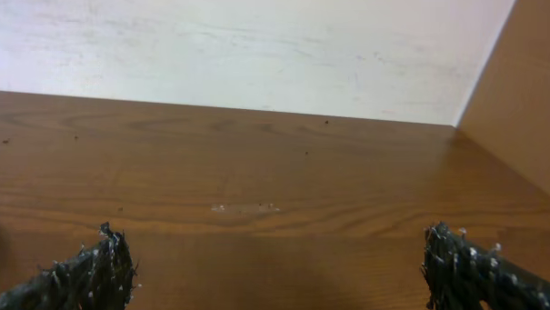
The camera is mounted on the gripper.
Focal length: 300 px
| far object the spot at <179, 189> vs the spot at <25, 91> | the spot at <25, 91> |
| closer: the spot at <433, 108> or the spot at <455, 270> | the spot at <455, 270> |
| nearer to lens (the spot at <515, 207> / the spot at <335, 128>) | the spot at <515, 207> |
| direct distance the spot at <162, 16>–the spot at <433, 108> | 0.59 m |
